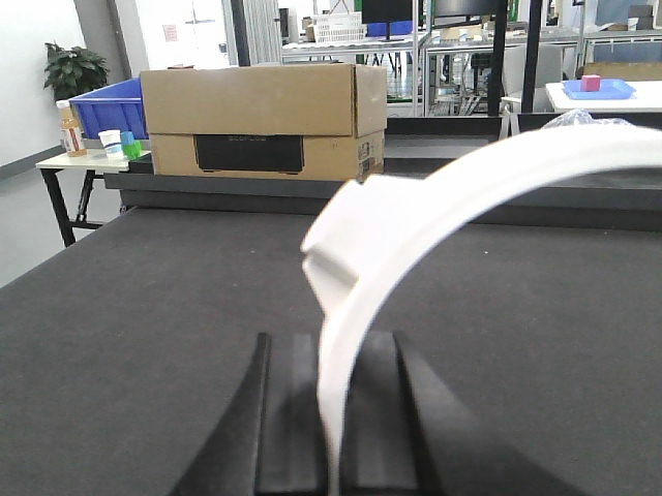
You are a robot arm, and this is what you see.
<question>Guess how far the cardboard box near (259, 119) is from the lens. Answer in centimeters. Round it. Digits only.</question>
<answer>100</answer>
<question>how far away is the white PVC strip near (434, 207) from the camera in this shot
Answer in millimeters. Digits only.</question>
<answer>85</answer>
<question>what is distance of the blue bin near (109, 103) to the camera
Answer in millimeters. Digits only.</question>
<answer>1727</answer>
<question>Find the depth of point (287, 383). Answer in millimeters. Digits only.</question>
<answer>90</answer>
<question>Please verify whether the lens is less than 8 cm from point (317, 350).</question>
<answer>no</answer>
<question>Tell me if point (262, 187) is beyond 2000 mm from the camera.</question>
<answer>no</answer>
